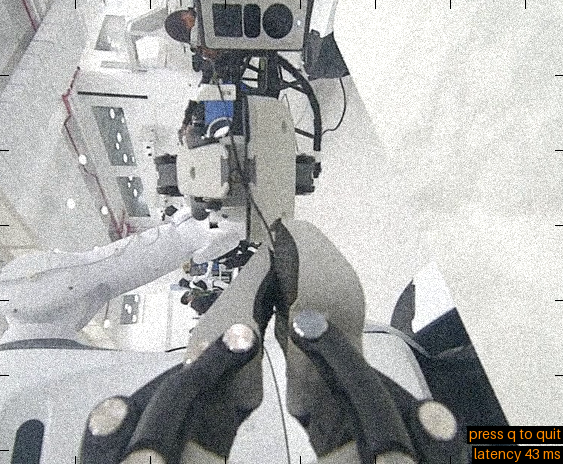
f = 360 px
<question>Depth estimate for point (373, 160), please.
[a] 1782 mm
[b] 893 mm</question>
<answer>a</answer>
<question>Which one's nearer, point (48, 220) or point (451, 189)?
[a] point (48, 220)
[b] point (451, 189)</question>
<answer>b</answer>
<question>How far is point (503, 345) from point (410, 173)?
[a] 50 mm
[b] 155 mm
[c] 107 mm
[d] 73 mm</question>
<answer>b</answer>
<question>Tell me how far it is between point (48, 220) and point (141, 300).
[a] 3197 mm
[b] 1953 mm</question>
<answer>b</answer>
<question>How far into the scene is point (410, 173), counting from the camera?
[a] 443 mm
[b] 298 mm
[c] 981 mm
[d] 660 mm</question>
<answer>b</answer>
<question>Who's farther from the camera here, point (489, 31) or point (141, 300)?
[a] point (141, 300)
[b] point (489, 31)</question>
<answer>a</answer>
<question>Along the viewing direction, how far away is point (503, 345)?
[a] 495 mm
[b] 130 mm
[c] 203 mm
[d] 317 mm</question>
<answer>c</answer>
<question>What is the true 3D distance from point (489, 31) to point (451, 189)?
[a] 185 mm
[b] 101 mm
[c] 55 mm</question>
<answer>b</answer>
